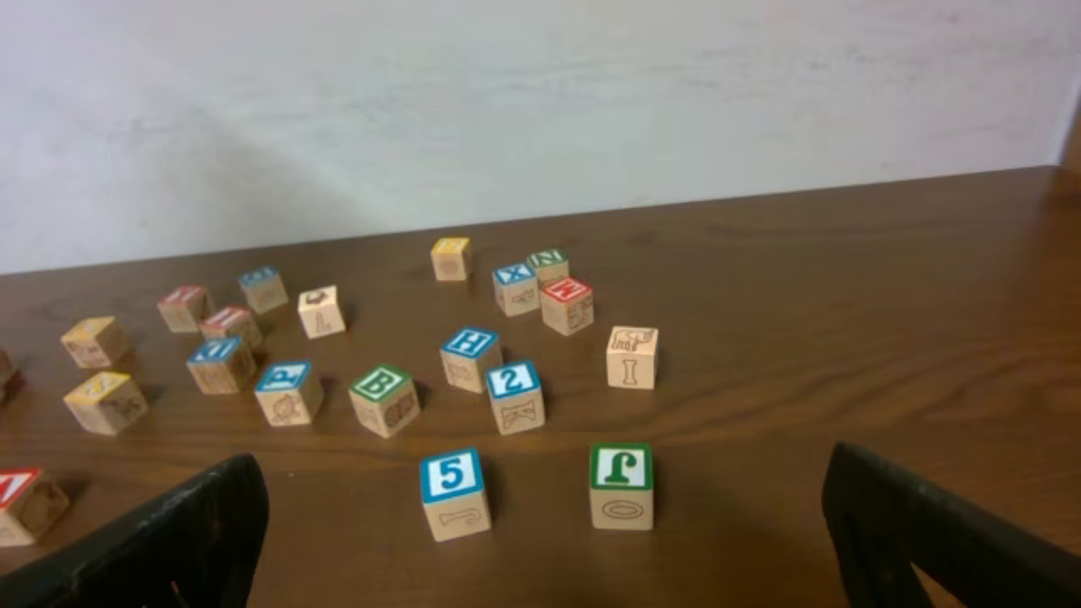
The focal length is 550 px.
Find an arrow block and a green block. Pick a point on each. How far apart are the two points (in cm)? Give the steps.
Arrow block: pixel (36, 500), depth ≈ 30.6 cm
Green block: pixel (620, 461), depth ≈ 27.2 cm
Gap across the image ≈ 32.5 cm
Depth gap = 30.6 − 27.2 = 3.4 cm
Straight-line distance = √(gap across the image² + depth gap²) = √(32.5² + 3.4²) = 32.7 cm
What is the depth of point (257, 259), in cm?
60.7
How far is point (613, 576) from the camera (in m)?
0.25
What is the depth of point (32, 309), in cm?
56.0
